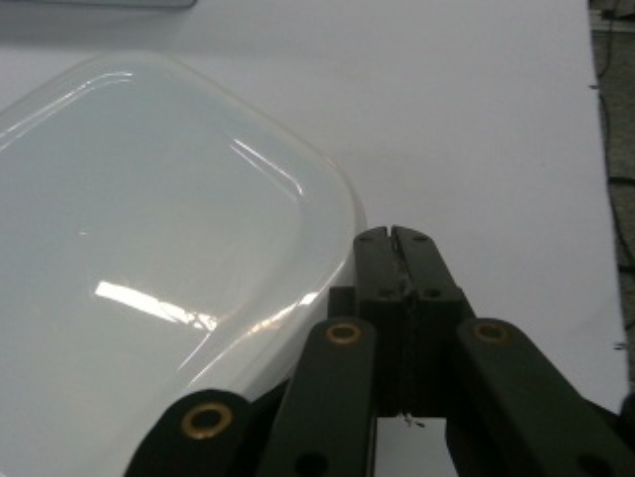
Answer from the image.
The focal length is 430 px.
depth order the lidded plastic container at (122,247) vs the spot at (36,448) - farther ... The lidded plastic container at (122,247).
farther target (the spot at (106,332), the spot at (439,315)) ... The spot at (106,332).
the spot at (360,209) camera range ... 0.19 meters.
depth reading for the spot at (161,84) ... 0.25 meters.
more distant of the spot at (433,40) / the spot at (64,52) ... The spot at (64,52).
